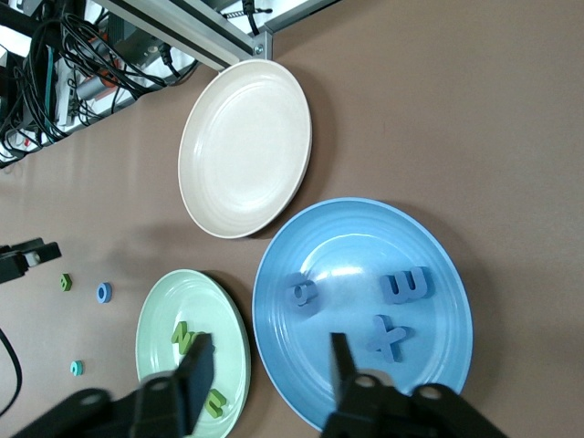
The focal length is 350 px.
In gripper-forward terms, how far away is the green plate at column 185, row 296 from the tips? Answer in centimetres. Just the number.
27.8

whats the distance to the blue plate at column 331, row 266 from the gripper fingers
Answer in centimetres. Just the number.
17.0

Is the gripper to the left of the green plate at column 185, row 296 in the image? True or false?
false

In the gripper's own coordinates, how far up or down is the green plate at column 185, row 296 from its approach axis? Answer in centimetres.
6.8 down

